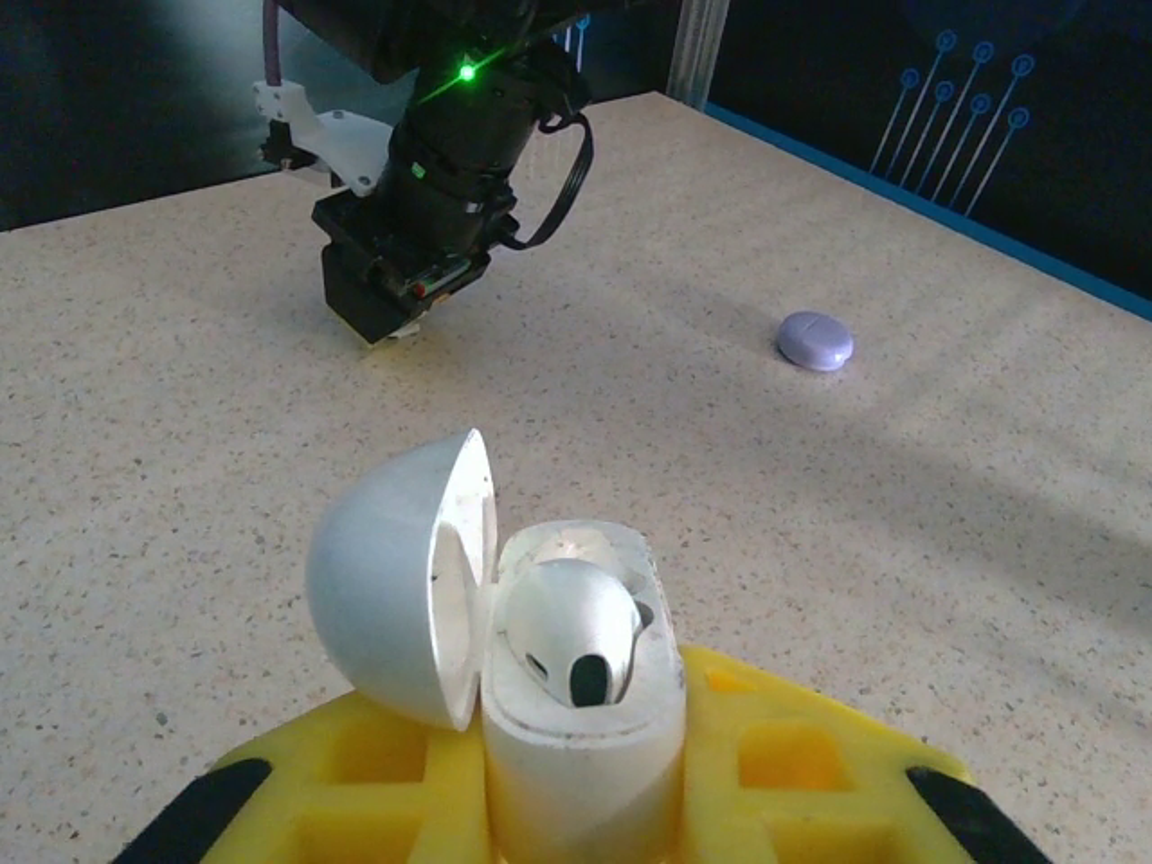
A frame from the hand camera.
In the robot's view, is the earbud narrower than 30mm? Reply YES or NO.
YES
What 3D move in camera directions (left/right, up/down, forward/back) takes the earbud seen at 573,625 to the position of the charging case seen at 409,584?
Left 15mm / up 4mm / back 3mm
